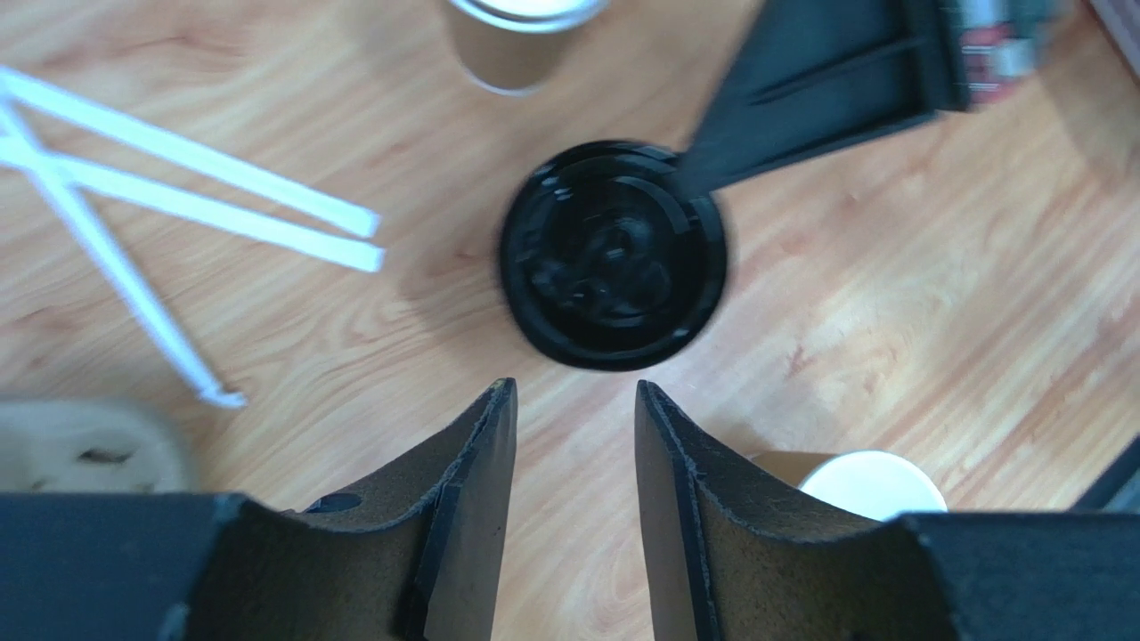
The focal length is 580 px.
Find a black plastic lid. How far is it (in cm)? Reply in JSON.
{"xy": [611, 247], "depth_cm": 21.2}
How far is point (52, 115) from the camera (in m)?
0.285
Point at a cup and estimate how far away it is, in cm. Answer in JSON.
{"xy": [512, 34], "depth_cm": 24.9}
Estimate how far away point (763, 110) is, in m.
0.183
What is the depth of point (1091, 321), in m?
0.405
